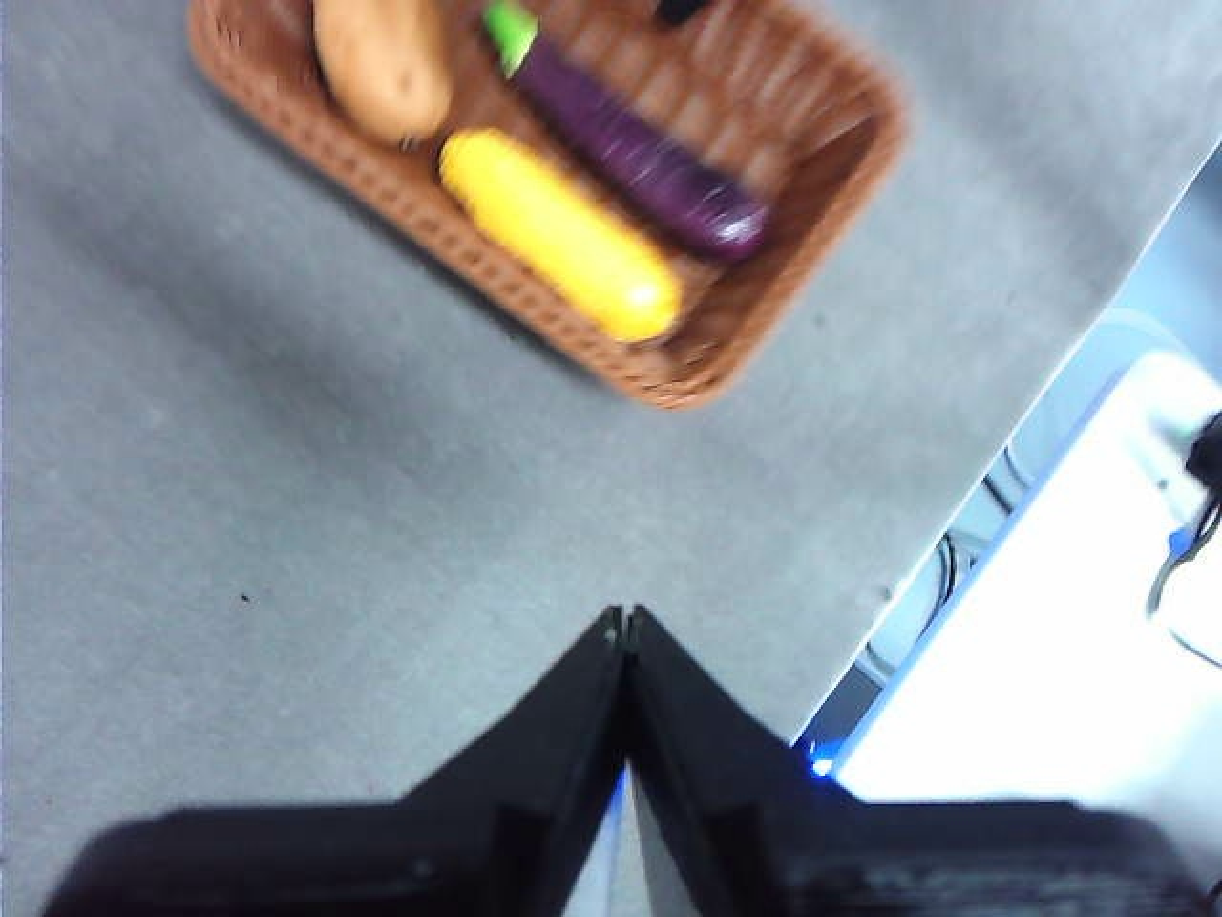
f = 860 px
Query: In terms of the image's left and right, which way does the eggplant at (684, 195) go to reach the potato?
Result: Left.
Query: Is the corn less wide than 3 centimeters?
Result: No.
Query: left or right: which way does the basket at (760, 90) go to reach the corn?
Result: Left.
